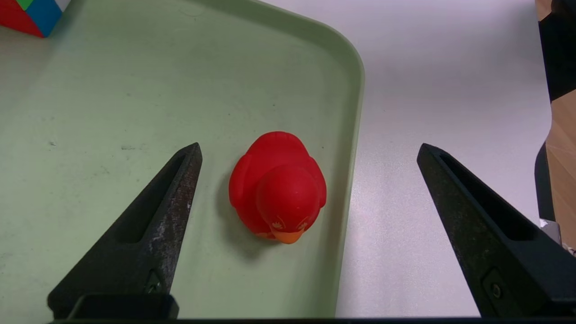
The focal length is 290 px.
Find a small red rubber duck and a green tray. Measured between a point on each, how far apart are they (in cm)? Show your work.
Small red rubber duck: at (276, 186), depth ≈ 11.3 cm
Green tray: at (155, 75), depth ≈ 16.2 cm
Difference in the image plane ≈ 9.0 cm
Depth difference = 16.2 − 11.3 = 4.9 cm
Total distance = √(difference in the image plane² + depth difference²) = √(9.0² + 4.9²) = 10.2 cm
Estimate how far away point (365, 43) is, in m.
0.205
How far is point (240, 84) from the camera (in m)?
0.172
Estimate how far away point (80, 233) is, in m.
0.130
